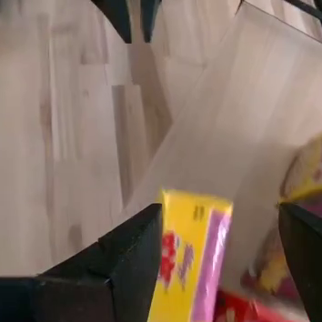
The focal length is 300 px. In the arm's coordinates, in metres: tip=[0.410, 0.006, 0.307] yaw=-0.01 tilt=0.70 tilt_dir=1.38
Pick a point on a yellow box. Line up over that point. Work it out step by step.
Yellow box: pixel (191, 264)
Where the gripper would land: (203, 229)
Error right in the image ≈ -0.006 m
Error up in the image ≈ -0.017 m
Image right, in the arm's axes = (cos(yaw), sin(yaw)) = (cos(-0.01), sin(-0.01)) = (1.000, -0.010)
Image up, in the arm's axes = (-sin(yaw), cos(yaw)) = (0.010, 1.000)
Move = error right · image right + error up · image up = -0.006 · (1.000, -0.010) + (-0.017) · (0.010, 1.000) = (-0.006, -0.017) m
New position = tip + move = (0.410, 0.006) + (-0.006, -0.017) = (0.404, -0.011) m
Distance to move = √((-0.006)² + (-0.017)²) = 0.018 m
Lined up already (within 0.02 m)? 0.018 < 0.02, so yes
